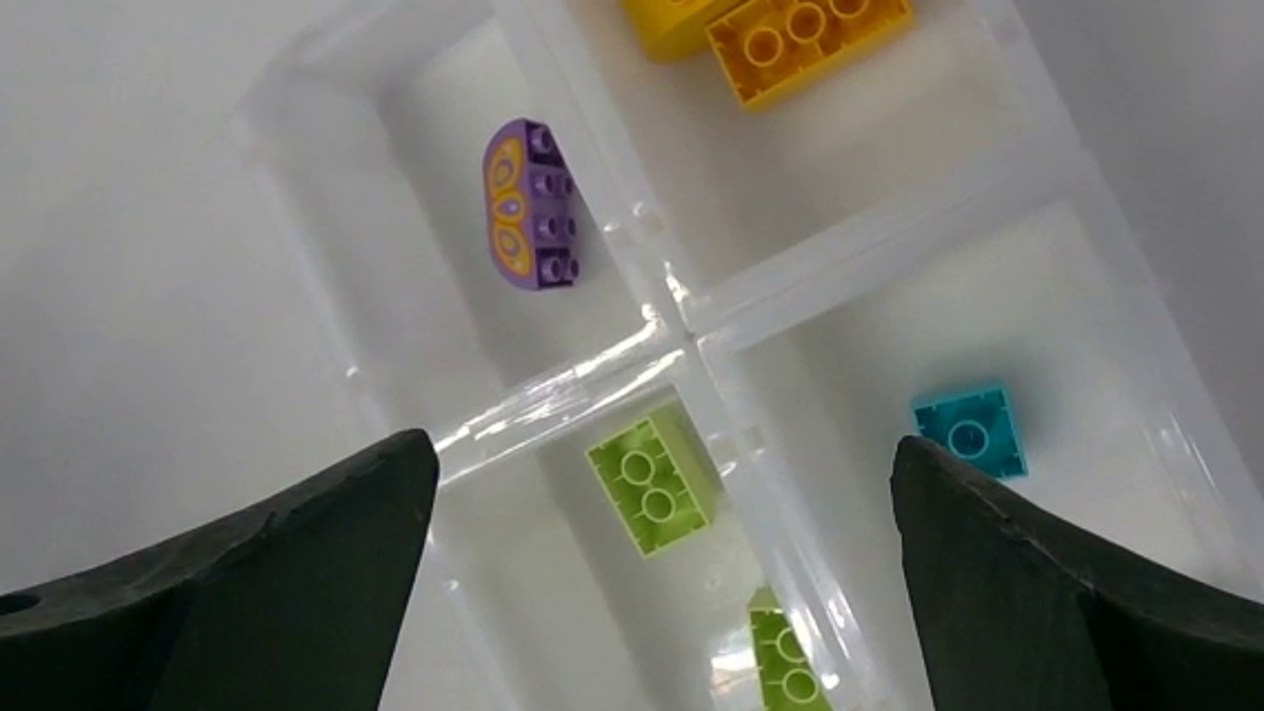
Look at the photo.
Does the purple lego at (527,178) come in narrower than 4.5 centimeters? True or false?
true
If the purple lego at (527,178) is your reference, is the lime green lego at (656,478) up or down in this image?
down
